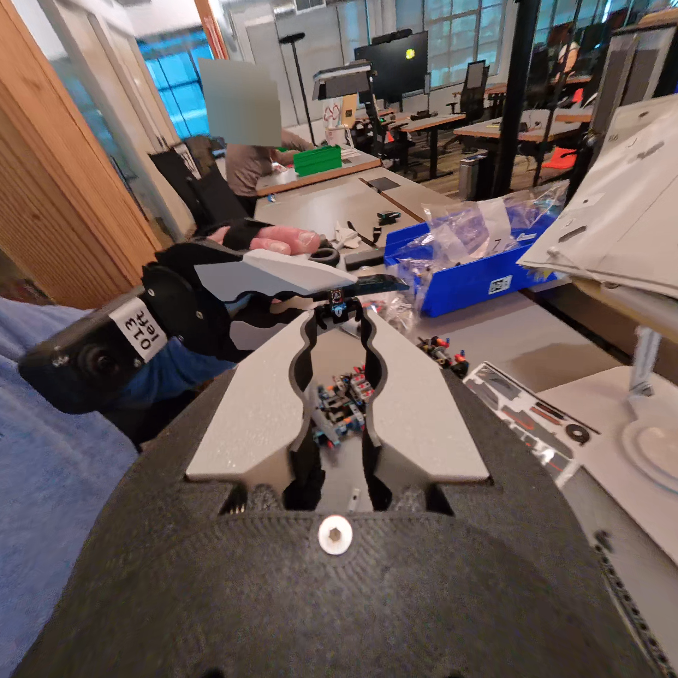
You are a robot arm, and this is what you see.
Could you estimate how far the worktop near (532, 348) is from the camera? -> Around 17.2 inches.
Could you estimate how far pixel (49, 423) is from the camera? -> Around 10.6 inches.
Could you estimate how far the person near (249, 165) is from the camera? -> Around 71.2 inches.
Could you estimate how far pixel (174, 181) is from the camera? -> Around 74.4 inches.
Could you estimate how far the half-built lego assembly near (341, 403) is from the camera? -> Around 16.3 inches.
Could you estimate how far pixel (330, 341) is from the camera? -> Around 21.5 inches.
